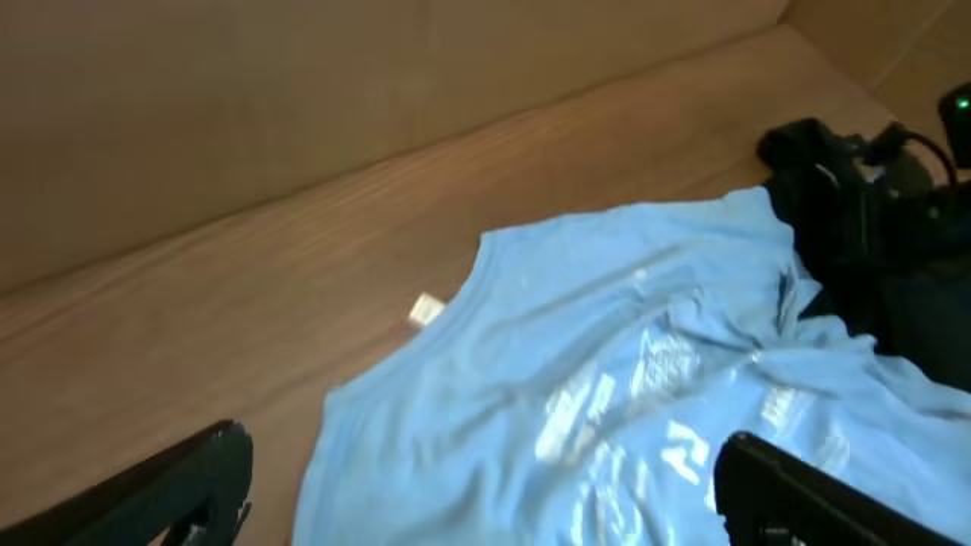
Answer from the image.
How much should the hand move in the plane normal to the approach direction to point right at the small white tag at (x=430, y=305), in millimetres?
51 left, 144 down
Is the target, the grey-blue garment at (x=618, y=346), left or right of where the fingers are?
right
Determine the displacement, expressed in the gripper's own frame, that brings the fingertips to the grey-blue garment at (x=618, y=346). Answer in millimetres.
118 right, 183 down, 303 forward
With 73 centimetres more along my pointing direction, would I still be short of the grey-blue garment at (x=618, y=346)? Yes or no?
no
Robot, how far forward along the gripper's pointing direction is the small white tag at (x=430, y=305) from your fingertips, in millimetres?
309
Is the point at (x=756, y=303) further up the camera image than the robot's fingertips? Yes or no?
yes
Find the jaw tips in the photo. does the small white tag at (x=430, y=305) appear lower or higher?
higher
